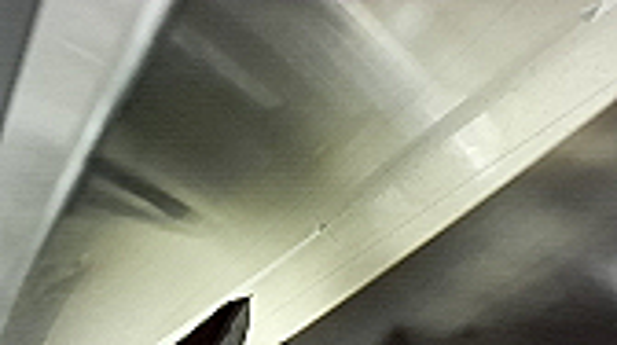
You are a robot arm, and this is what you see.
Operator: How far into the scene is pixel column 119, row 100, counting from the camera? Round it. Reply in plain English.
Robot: The depth is 17 centimeters.
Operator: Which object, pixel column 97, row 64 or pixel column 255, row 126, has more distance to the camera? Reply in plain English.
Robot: It would be pixel column 255, row 126.
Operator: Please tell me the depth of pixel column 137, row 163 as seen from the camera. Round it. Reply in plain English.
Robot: Roughly 23 centimeters.
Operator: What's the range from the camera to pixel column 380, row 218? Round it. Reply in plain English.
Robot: Close to 84 centimeters.
